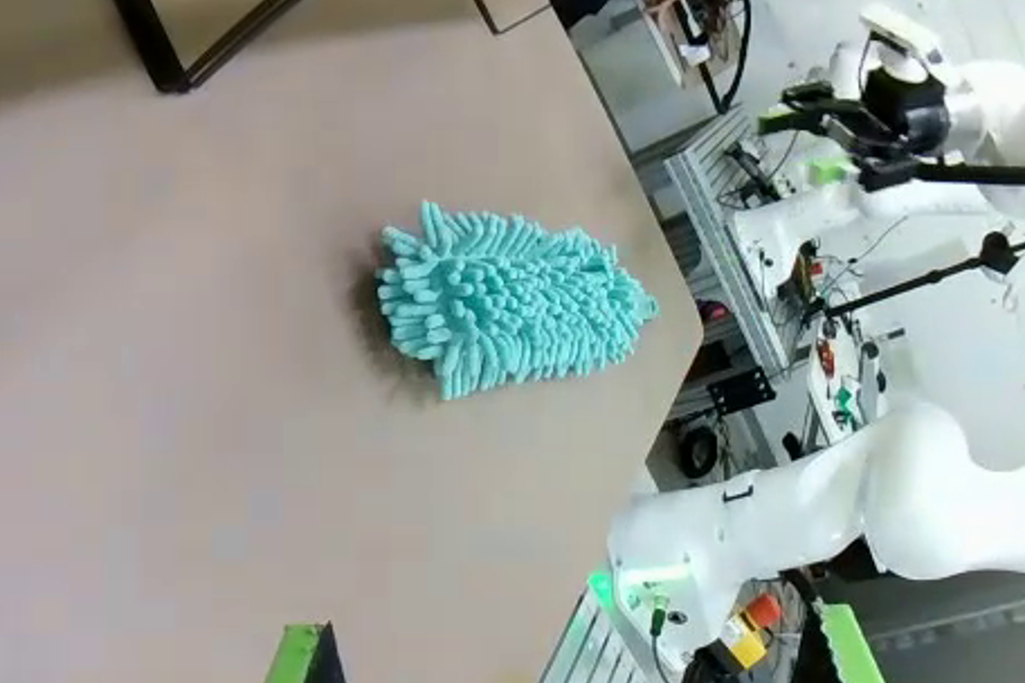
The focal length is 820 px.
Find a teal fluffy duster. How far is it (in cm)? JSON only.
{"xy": [497, 299], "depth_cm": 49.3}
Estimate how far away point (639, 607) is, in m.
0.872
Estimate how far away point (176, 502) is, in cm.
31.2
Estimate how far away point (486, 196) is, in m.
0.599
